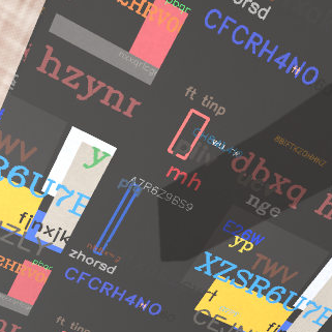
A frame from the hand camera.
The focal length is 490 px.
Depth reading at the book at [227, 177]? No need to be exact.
About 12 cm
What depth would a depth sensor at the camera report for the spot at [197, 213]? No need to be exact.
About 12 cm
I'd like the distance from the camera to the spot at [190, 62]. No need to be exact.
About 11 cm
